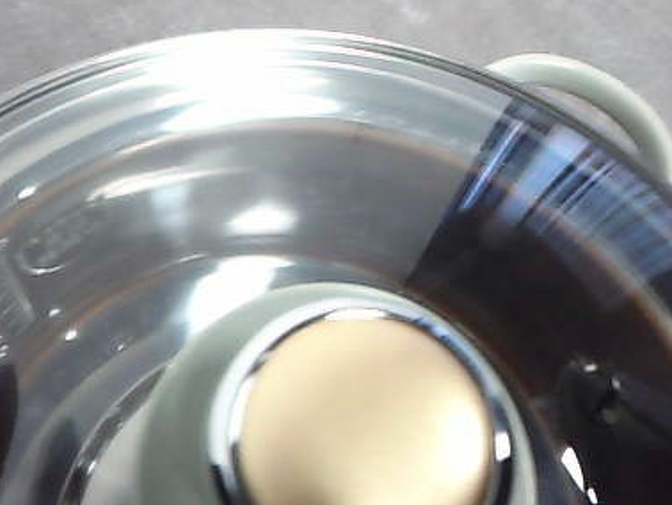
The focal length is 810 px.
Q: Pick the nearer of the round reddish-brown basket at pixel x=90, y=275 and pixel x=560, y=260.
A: can't see any round reddish-brown basket
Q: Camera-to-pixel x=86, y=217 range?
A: 21.0 centimetres
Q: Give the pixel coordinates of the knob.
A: x=360, y=452
